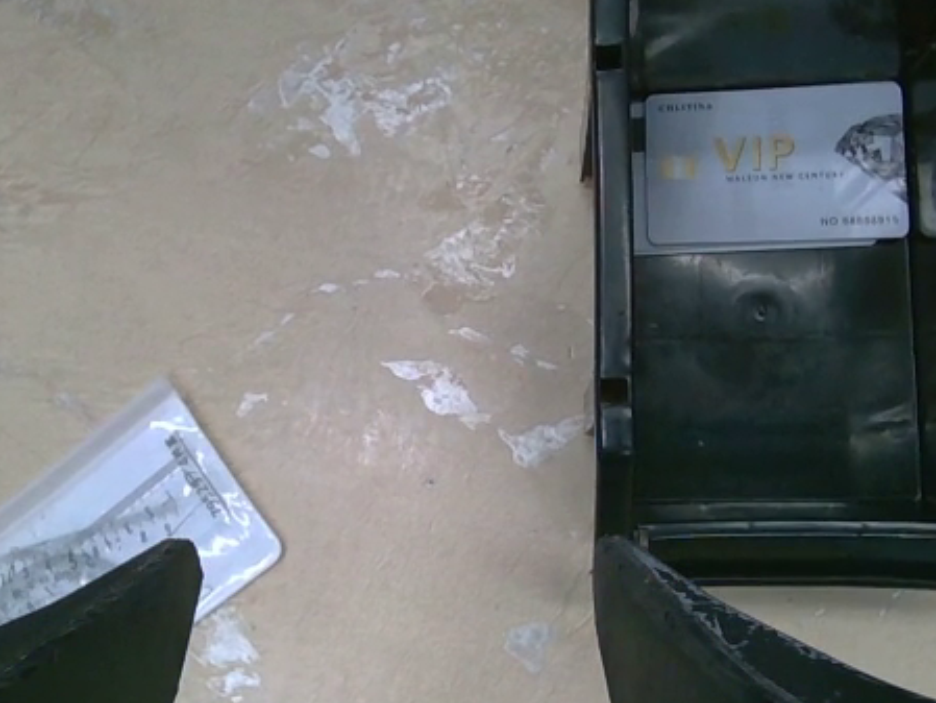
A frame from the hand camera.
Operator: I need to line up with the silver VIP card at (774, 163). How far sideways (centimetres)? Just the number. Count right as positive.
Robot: 12.5
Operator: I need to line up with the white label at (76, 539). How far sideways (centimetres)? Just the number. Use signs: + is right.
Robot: -12.8
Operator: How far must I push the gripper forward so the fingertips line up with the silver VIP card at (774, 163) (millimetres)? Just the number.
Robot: 168
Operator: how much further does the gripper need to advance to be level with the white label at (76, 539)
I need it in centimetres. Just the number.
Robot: 9.2
